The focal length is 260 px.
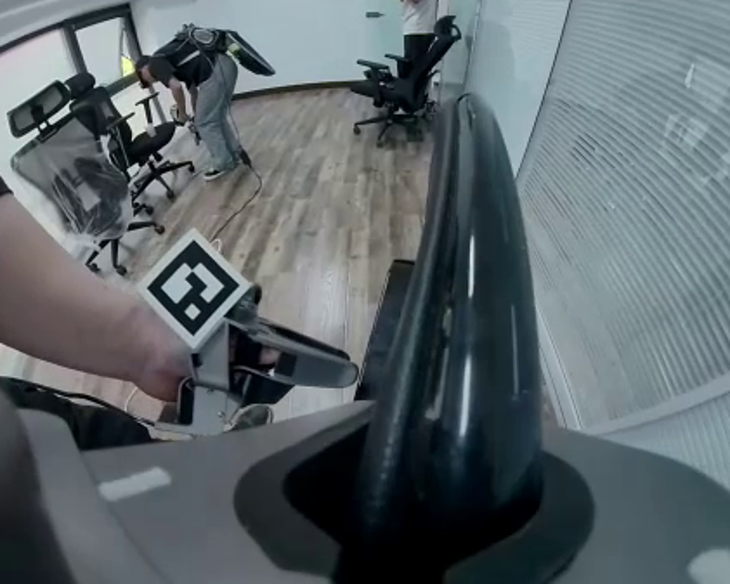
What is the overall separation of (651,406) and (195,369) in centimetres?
95.6

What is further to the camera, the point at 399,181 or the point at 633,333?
the point at 399,181

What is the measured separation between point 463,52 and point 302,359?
2.650 m

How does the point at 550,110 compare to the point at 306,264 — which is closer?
the point at 550,110

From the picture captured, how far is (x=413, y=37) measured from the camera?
5.934ft

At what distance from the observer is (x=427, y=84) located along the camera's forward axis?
1.916 metres

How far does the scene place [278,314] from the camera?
1.278 meters

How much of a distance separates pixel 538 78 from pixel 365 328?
136.3 centimetres

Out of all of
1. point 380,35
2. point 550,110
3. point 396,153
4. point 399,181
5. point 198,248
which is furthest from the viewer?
point 380,35

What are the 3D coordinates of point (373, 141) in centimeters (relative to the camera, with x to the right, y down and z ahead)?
(3.7, -145.1, 231.2)

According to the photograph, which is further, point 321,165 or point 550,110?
point 321,165

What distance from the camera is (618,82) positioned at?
0.386 metres

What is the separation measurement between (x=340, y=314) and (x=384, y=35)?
412.5 cm

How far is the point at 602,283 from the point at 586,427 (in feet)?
1.806

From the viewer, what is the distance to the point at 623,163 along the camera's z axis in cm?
46.0

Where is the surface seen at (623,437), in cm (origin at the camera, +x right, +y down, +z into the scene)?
(76.7, 48.2, 50.8)

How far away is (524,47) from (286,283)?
5.540ft

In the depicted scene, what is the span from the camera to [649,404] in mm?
426

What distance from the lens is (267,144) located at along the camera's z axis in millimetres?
2499

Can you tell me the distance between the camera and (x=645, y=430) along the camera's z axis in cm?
42.5

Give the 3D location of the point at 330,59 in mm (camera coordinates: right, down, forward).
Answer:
(-705, -3503, 3223)

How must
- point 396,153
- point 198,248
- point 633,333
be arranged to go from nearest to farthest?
point 198,248, point 633,333, point 396,153

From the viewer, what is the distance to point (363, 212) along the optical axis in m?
1.659
